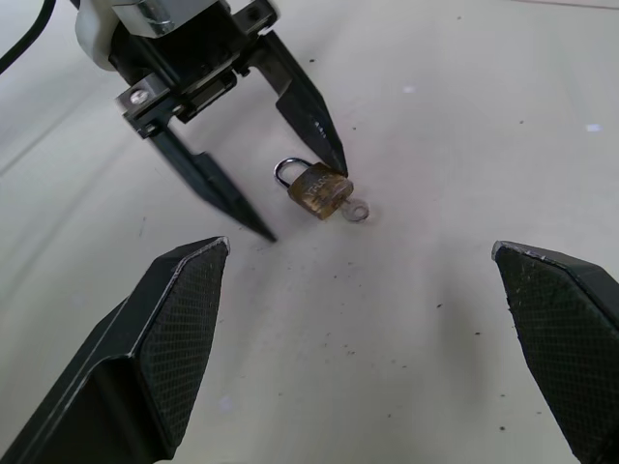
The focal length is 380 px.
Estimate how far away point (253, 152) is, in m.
0.200
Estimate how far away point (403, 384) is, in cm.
12.9
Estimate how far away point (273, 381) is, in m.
0.139
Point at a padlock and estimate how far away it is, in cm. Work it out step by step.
Location: (321, 188)
Endpoints: (297, 203), (324, 165)
Size in the image = √((324 - 297)² + (203 - 165)²) = 47 px
Physical size ≈ 2.2 cm
Depth = focal length · physical size / size in the image = 380 · 2.2 / 47 = 17.8 cm
